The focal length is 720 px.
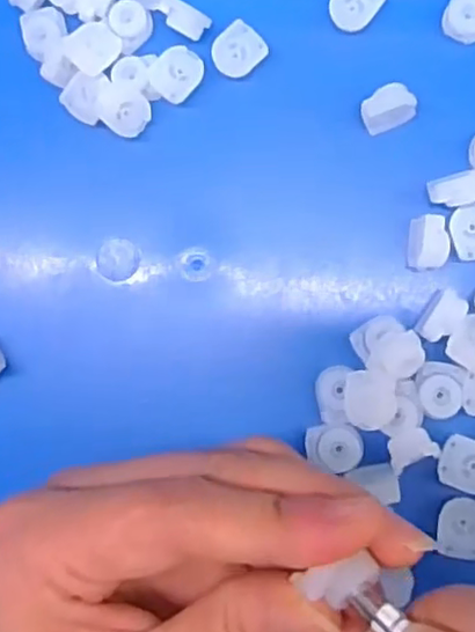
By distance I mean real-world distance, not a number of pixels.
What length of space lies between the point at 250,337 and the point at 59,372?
0.07 meters

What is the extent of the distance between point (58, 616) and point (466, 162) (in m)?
0.19

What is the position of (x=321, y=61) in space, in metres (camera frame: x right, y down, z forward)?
(0.031, -0.093, 0.257)

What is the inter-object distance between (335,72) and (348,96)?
1.0 cm

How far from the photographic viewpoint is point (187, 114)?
0.26 m

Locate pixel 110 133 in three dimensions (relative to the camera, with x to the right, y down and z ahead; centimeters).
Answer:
(-4.6, -6.7, 26.0)

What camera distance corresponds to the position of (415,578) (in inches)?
9.73

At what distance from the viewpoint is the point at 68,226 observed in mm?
267

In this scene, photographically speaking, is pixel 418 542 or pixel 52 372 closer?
pixel 418 542

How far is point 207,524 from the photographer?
154 millimetres

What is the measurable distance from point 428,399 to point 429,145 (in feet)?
0.29

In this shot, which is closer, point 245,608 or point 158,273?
point 245,608

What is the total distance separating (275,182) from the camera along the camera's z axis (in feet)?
0.85

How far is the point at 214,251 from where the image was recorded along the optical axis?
0.859 feet

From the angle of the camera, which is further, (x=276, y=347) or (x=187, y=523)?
(x=276, y=347)

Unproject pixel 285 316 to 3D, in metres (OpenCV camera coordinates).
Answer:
(0.017, 0.000, 0.259)

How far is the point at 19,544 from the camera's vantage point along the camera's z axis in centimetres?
16.6

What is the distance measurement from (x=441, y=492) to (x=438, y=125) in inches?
4.99

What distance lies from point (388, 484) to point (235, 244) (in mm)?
97

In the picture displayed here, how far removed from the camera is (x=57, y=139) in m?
0.27

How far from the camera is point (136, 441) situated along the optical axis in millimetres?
262
